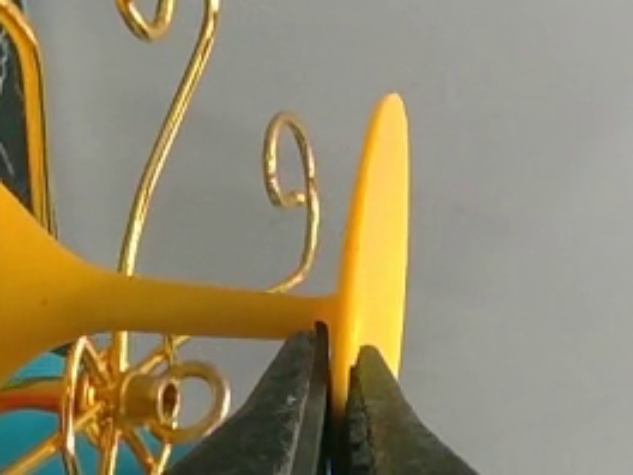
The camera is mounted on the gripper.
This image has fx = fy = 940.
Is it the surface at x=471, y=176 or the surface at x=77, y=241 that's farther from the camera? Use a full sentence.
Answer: As for the surface at x=471, y=176 and the surface at x=77, y=241, the farther away is the surface at x=77, y=241.
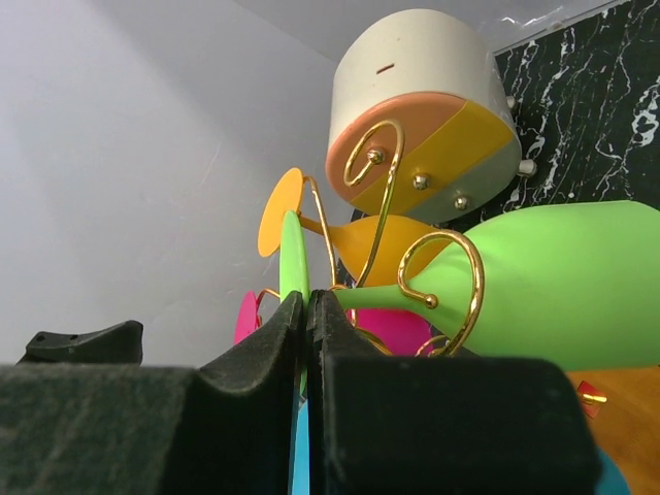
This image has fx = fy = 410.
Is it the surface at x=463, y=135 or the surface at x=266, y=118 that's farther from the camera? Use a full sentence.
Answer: As for the surface at x=463, y=135 and the surface at x=266, y=118, the farther away is the surface at x=266, y=118.
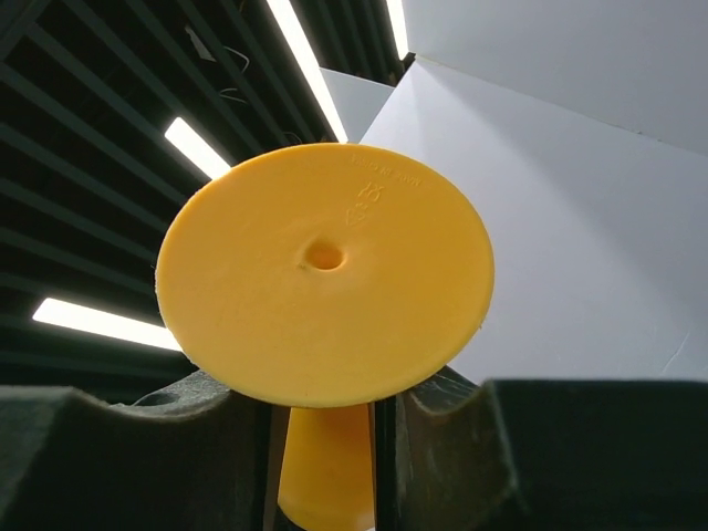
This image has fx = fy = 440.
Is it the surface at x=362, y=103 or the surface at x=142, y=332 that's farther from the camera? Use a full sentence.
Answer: As for the surface at x=362, y=103 and the surface at x=142, y=332, the farther away is the surface at x=142, y=332.
